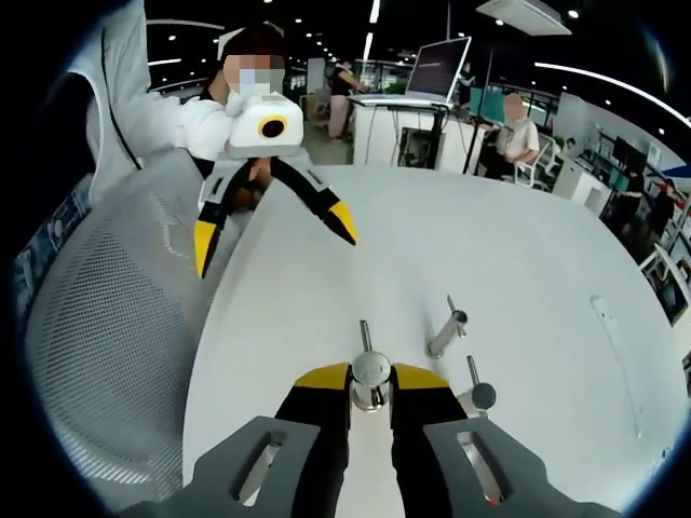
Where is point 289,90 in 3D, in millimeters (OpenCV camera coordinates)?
(-1458, -3692, 3658)

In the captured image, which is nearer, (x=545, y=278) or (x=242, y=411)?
(x=242, y=411)

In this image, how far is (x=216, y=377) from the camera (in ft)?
0.53

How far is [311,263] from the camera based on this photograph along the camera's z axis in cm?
27.3

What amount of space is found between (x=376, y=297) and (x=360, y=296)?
17 mm

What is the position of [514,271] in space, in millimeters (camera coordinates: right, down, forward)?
(228, 10, 281)

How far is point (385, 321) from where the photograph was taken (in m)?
0.22

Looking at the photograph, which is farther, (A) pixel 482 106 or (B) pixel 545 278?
(A) pixel 482 106

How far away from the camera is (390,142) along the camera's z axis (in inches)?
62.35

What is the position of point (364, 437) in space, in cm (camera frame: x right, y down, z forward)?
(0.4, 13.4, 14.1)

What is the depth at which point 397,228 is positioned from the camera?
1.097ft

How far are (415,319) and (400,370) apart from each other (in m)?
0.12

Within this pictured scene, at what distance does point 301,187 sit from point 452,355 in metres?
0.23

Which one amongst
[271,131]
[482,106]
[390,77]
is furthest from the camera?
[390,77]

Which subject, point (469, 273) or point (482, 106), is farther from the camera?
point (482, 106)

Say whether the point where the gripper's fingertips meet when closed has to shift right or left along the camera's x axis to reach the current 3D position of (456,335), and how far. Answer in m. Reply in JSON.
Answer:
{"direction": "right", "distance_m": 0.070}

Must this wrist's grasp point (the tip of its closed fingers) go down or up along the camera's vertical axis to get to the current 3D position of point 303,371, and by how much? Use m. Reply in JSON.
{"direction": "down", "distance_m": 0.031}

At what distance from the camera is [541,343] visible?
196mm

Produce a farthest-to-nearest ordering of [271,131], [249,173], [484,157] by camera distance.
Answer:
1. [484,157]
2. [249,173]
3. [271,131]

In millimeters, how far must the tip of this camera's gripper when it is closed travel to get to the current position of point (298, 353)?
90

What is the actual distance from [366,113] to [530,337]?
5.936 feet

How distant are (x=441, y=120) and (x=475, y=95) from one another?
1.11m

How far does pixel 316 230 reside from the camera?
322 millimetres

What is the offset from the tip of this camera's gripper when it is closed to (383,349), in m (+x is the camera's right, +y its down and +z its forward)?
(0.019, 0.016, 0.074)

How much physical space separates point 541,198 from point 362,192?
1.872 ft

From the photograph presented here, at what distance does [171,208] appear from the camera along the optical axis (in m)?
0.21

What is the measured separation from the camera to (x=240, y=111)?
16.0 cm
